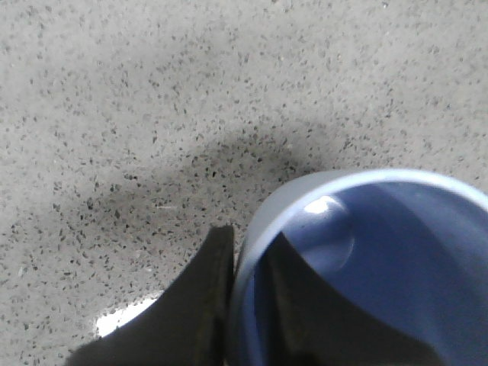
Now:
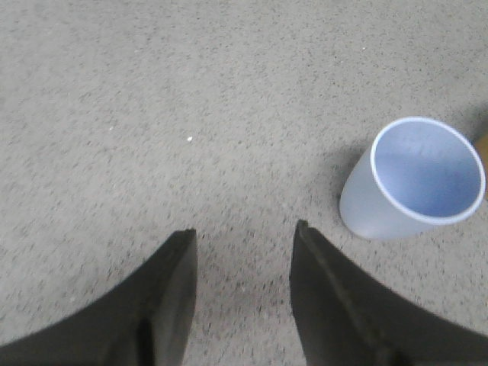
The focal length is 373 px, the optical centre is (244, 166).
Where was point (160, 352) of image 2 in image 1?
on the gripper
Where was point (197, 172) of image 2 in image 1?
[201, 59]
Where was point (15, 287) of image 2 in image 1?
out of view
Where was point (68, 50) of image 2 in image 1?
out of view
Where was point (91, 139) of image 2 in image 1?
out of view
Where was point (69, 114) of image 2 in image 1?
out of view
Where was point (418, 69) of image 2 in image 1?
out of view
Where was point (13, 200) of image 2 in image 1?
out of view
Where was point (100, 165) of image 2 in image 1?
[25, 43]
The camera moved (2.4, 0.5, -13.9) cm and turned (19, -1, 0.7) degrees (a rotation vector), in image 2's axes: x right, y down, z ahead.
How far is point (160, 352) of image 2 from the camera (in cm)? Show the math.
Match in image 1: it moves with the camera, so can't triangulate
Depth by eye: about 7.9 cm
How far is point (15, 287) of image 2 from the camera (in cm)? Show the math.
Match in image 1: out of view, so can't triangulate
Depth by eye: about 29.4 cm
